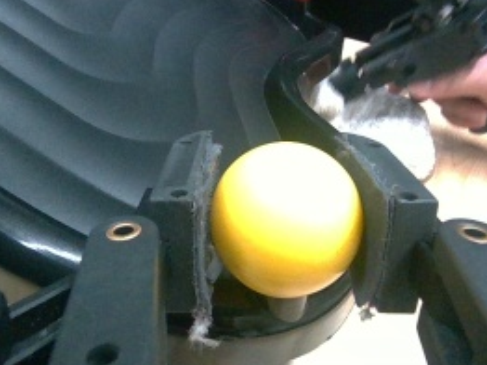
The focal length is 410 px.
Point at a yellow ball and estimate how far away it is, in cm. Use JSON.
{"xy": [287, 216], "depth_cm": 8.3}
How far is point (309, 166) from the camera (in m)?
0.092
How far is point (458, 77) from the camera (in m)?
0.287
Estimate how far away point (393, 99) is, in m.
0.322
